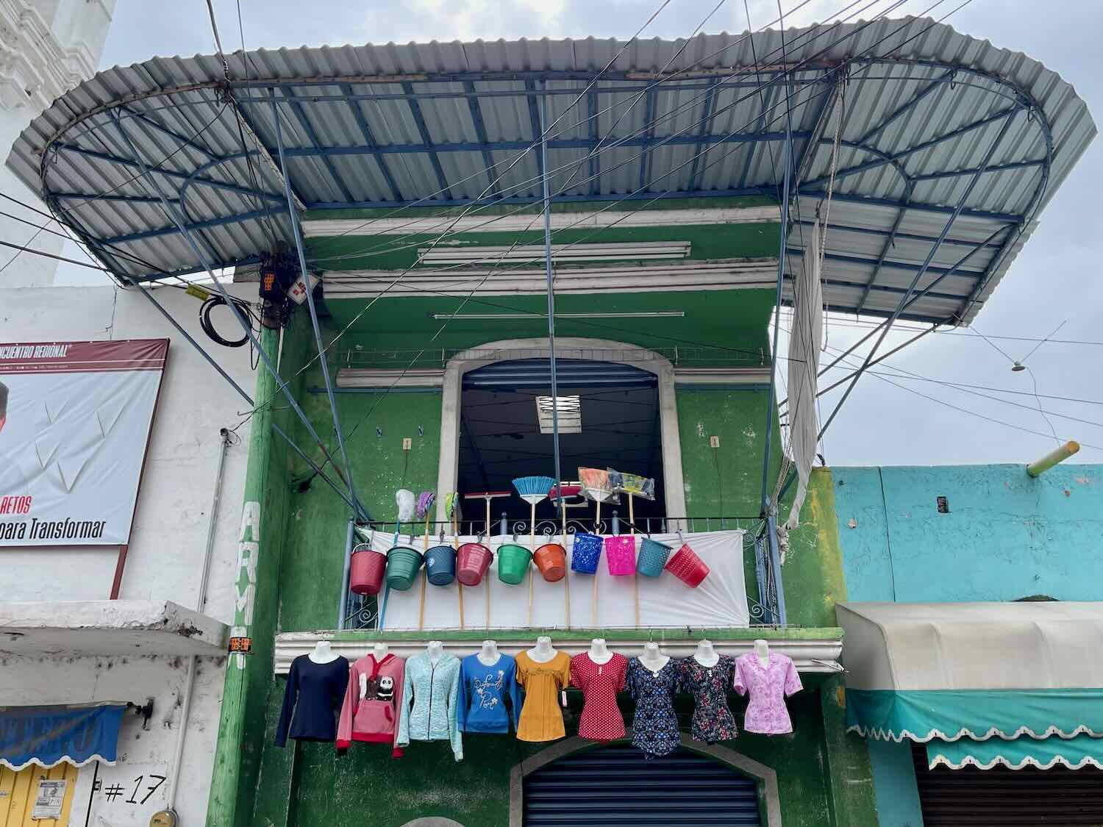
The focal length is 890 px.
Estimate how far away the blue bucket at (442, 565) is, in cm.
823.4
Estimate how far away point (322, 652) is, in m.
7.58
